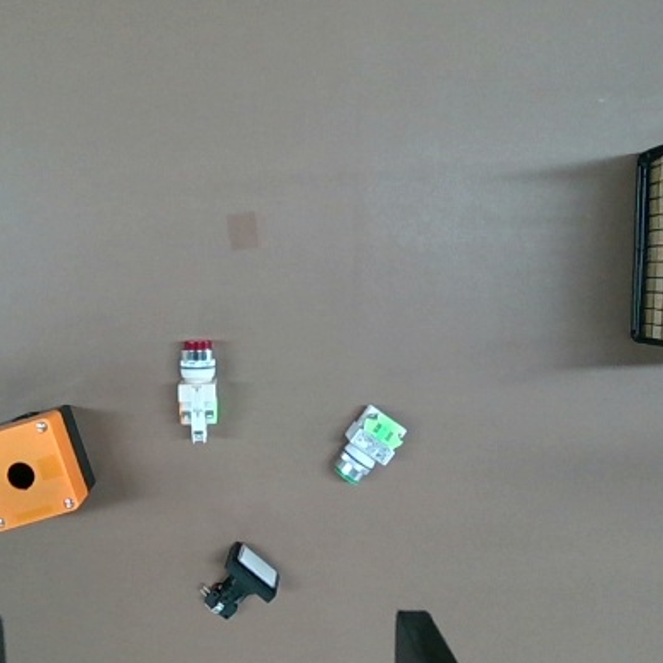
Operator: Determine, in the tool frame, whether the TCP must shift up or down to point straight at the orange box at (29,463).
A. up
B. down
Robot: B. down
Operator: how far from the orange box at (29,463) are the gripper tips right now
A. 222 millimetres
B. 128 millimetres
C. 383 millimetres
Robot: C. 383 millimetres
